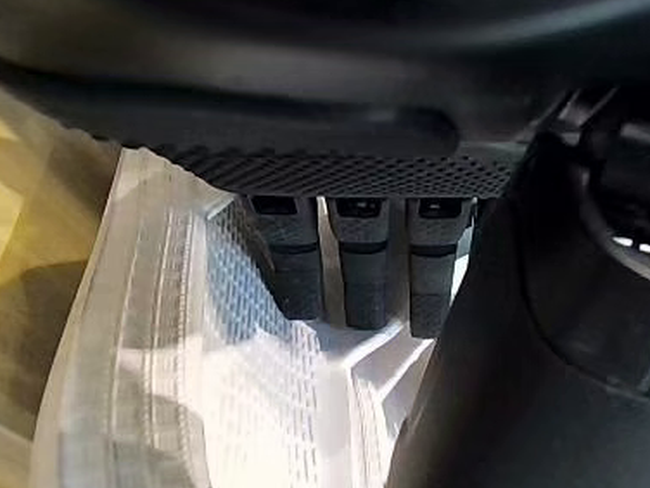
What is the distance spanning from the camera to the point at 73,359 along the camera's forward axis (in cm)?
10.1

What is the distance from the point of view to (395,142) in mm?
62

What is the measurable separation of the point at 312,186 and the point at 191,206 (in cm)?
5.3

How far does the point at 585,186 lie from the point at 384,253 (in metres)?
0.081

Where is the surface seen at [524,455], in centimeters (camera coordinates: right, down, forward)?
(2.4, 2.5, 5.7)

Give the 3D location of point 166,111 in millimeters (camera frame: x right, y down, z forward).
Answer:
(-17, -14, 63)

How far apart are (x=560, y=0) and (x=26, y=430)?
0.114 metres

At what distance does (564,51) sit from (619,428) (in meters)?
0.040

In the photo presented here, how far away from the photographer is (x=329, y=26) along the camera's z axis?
0.053m

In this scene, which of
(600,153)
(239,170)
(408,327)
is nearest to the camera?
(600,153)

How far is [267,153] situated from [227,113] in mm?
11

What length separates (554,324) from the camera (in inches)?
2.02

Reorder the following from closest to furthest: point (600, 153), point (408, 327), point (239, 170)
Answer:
point (600, 153) → point (239, 170) → point (408, 327)

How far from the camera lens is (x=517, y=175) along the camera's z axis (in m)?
0.060

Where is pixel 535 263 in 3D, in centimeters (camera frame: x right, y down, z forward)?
(2.2, 0.2, 5.3)

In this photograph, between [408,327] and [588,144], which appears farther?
[408,327]

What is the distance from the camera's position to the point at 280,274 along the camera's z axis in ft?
0.440

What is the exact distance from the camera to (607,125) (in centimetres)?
5.1

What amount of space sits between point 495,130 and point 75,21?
44 mm

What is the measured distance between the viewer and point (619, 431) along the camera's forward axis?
0.051 m

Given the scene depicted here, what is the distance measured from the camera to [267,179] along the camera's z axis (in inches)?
3.32

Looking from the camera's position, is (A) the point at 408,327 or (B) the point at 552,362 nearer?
(B) the point at 552,362
